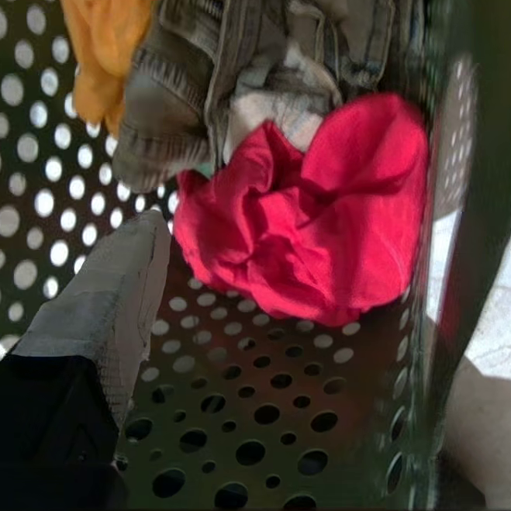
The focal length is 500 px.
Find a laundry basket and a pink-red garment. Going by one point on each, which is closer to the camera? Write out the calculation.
Laundry basket: pixel (285, 418), depth ≈ 31.9 cm
Pink-red garment: pixel (296, 229), depth ≈ 35.3 cm
Depths: 31.9 < 35.3
Closer to the camera: laundry basket
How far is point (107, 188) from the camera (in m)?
0.38
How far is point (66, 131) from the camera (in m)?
0.34
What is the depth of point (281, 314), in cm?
39.0
